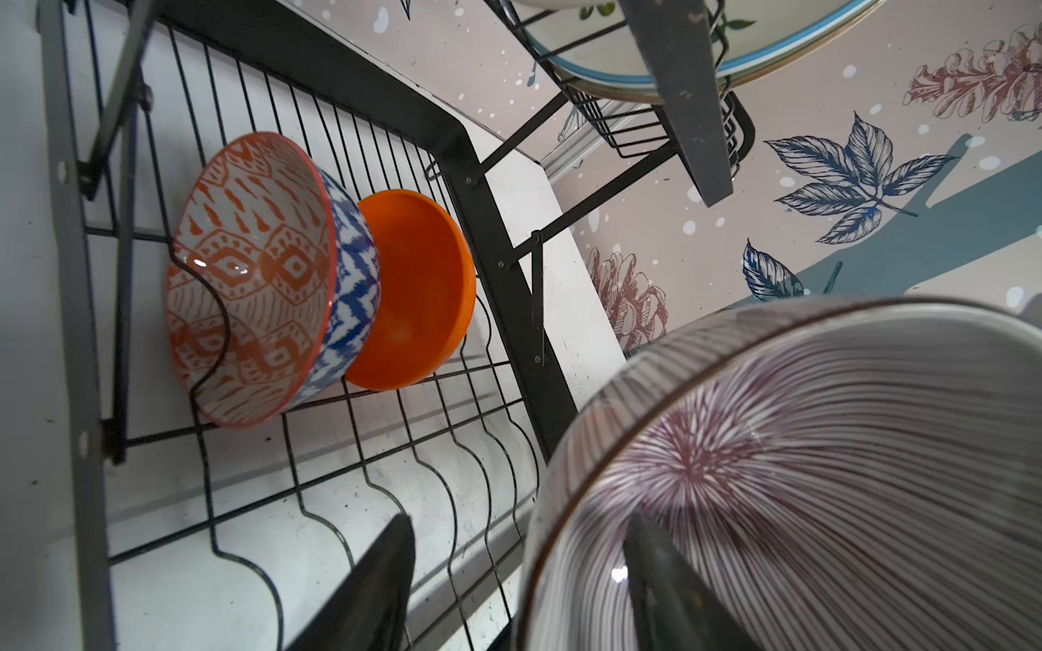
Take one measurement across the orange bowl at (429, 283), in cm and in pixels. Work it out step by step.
Real size: about 10.4 cm
Opposite edges: (406, 385), (421, 194)
Size in the image = sqrt((421 - 406)^2 + (385 - 194)^2) = 192 px
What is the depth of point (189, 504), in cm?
16.3
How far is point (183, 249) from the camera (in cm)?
18.0
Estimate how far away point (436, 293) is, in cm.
22.0
